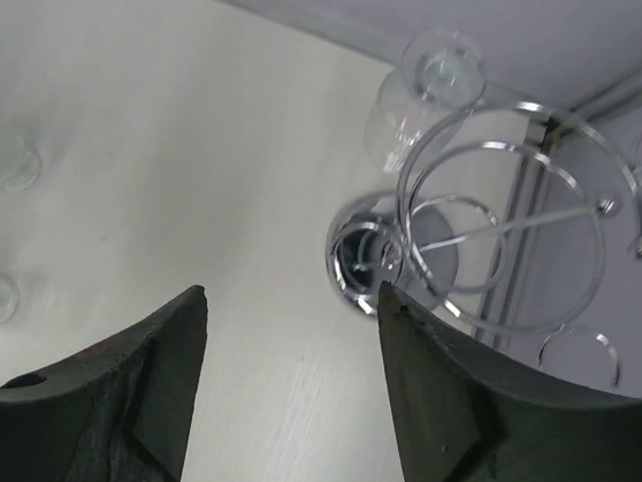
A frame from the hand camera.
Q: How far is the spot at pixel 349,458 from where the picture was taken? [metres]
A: 0.480 m
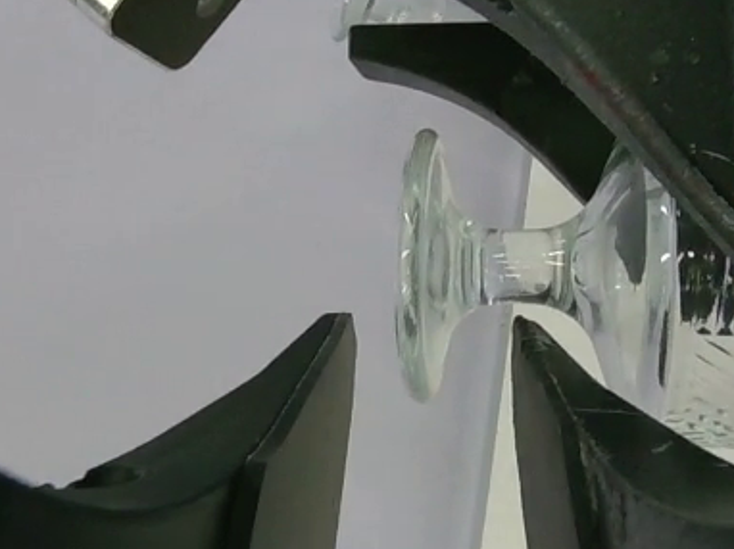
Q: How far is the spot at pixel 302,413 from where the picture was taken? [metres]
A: 0.098 m
